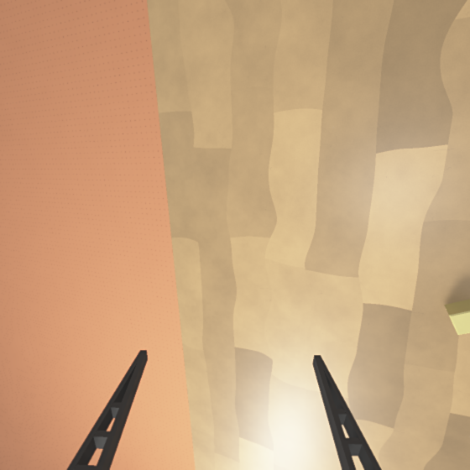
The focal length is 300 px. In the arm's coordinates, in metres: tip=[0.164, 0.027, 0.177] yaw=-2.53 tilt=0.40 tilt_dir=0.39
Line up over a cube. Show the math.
Cube: at (460, 315)
Going straight down, the gripper lands at: (316, 217)
Offset right in the picture ≈ 0.162 m
Offset up in the picture ≈ -0.079 m
Picture right, in the arm's axes = (cos(yaw), sin(yaw)) = (cos(-2.53), sin(-2.53)) = (-0.819, -0.574)
Picture up, in the arm's axes = (-sin(yaw), cos(yaw)) = (0.574, -0.819)
Move = offset right × picture right + offset up × picture up = 0.162 × (-0.819, -0.574) + (-0.079) × (0.574, -0.819) = (-0.178, -0.028) m
Target = tip + move = (0.164, 0.027) + (-0.178, -0.028) = (-0.014, -0.001) m
Length of the move = √((-0.178)² + (-0.028)²) = 0.180 m
Already lined up (within 0.02 m)? 0.180 ≥ 0.02, so no
